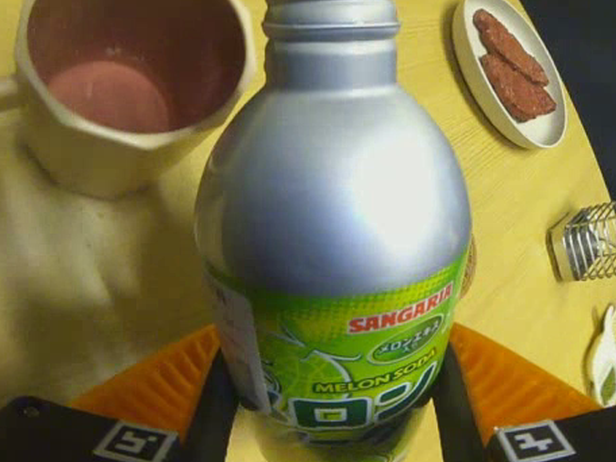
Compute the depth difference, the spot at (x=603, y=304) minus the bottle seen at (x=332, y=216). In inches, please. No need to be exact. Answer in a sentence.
Along the optical axis, the spot at (x=603, y=304) is offset behind the bottle seen at (x=332, y=216) by 16 in.
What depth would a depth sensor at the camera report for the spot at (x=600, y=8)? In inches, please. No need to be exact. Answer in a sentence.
In this image, the depth of the spot at (x=600, y=8) is roughly 20 in.
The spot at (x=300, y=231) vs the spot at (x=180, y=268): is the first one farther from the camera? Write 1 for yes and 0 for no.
0
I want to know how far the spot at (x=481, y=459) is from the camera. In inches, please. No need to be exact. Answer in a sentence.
The camera is separated from the spot at (x=481, y=459) by 3 in.
